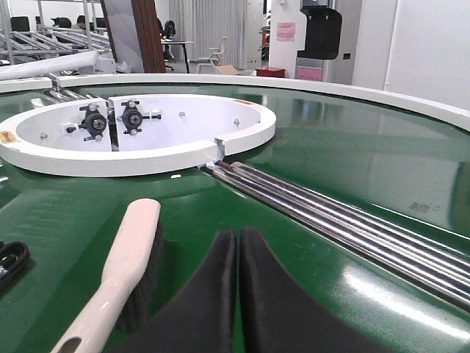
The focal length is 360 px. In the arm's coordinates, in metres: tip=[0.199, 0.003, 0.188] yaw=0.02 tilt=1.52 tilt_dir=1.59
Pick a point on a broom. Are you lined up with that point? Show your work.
Broom: at (123, 293)
Where the gripper would land if lowered vertically: below the image
Offset right in the image ≈ -0.080 m
Offset up in the image ≈ 0.115 m
Image right, in the arm's axes = (cos(yaw), sin(yaw)) = (cos(0.02), sin(0.02)) = (1.000, 0.020)
Image up, in the arm's axes = (-sin(yaw), cos(yaw)) = (-0.020, 1.000)
Move = offset right · image right + offset up · image up = -0.080 · (1.000, 0.020) + 0.115 · (-0.020, 1.000) = (-0.082, 0.113) m
Goal = tip + move = (0.199, 0.003) + (-0.082, 0.113) = (0.117, 0.116) m
Length of the move = √((-0.082)² + 0.113²) = 0.140 m
Lined up (within 0.02 m)? 0.140 ≥ 0.02, so no
